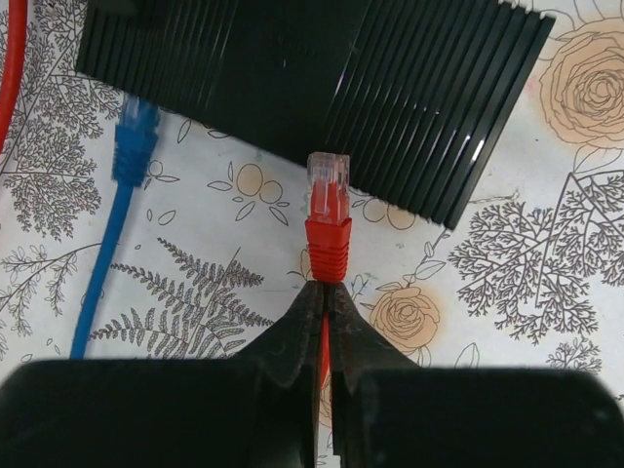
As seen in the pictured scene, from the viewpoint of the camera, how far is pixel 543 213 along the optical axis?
14.5 cm

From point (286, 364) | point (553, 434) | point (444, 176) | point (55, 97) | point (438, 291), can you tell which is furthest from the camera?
point (55, 97)

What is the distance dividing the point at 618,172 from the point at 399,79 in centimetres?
8.3

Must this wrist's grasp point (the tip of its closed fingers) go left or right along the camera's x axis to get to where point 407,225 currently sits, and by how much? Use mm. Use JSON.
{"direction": "right", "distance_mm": 32}

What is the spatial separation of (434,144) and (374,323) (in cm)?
7.6

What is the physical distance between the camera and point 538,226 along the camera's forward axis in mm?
146

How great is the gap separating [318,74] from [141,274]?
11.8cm

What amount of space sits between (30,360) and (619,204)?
0.899ft

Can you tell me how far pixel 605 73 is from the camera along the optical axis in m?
0.13

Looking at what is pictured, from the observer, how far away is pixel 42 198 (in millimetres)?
193

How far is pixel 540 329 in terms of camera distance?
153mm

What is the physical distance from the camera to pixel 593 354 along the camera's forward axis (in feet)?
0.49

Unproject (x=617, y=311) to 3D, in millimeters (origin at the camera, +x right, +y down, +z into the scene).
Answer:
(111, 28, 145)

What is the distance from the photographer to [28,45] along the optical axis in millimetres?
181

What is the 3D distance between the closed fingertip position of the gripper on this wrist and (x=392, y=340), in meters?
0.04

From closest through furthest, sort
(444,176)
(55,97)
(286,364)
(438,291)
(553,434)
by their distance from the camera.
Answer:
(553,434)
(286,364)
(444,176)
(438,291)
(55,97)

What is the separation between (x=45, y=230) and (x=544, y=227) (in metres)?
0.21

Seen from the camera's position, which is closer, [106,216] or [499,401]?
[499,401]

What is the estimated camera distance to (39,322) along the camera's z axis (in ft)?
0.68

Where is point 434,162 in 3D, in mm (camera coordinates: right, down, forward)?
(38, -22, 130)

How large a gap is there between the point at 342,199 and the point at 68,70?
134 millimetres

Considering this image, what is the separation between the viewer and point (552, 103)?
13.8 cm

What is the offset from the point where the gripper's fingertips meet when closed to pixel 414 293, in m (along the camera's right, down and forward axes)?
(0.036, 0.003, 0.012)

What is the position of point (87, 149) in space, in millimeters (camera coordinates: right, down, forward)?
(-96, -36, 183)

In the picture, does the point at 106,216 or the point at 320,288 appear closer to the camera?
the point at 320,288

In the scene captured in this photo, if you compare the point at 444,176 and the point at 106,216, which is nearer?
the point at 444,176

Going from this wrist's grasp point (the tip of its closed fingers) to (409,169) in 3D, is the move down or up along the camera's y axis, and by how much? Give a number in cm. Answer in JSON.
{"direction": "up", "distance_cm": 4.1}
